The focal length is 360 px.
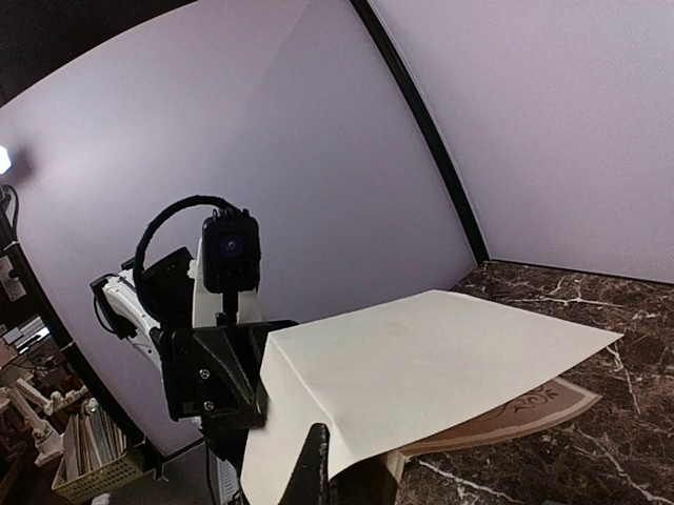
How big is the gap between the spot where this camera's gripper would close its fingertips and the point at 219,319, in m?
0.17

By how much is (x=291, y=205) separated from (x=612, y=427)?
2.375ft

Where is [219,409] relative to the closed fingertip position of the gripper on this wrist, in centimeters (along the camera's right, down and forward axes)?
(-6.8, 4.6, 11.1)

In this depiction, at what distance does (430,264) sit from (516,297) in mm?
274

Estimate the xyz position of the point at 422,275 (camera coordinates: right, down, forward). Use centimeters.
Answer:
(25.0, 5.7, 92.3)

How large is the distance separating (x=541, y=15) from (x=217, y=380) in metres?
0.70

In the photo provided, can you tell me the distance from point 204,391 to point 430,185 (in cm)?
83.5

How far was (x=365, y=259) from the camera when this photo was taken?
864 millimetres

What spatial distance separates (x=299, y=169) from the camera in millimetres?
796

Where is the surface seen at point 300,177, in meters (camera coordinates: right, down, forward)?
(-0.060, -0.171, 0.798)

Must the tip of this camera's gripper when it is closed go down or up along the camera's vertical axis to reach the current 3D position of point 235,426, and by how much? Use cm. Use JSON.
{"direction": "down", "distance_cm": 4.4}

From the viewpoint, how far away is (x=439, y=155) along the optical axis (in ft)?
2.97

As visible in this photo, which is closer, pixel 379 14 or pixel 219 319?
pixel 219 319

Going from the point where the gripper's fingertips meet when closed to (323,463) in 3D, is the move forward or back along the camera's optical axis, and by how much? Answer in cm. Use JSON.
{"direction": "back", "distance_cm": 2.2}

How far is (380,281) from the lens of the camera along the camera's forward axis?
88.1 centimetres

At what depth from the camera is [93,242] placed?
2.140ft

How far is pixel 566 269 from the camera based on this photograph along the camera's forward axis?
0.71 m

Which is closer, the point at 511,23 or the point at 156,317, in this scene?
the point at 156,317

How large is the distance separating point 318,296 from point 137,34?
753 mm

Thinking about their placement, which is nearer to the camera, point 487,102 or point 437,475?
point 437,475

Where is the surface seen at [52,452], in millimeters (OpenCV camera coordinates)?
(-947, 687, 858)

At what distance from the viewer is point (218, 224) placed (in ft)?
0.72

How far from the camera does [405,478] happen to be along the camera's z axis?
0.43 m

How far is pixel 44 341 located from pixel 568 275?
1.26 m

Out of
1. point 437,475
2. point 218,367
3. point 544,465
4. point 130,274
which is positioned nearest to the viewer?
point 218,367

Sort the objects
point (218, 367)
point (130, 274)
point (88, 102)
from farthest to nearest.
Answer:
point (88, 102)
point (130, 274)
point (218, 367)

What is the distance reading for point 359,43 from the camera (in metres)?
0.83
